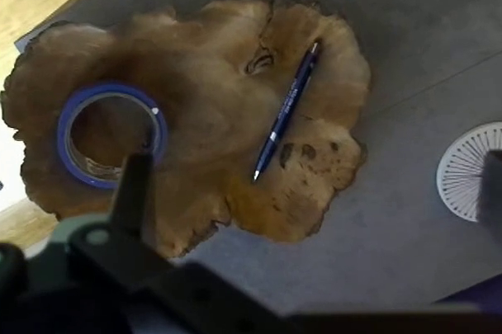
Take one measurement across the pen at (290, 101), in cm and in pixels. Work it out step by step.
True size ≈ 14.2 cm
Endpoints: (254, 182), (318, 40)
Size in pixels = √((318 - 254)² + (182 - 40)²) = 156 px
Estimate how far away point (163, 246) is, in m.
0.548
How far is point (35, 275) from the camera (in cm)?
11.2
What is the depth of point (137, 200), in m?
0.132
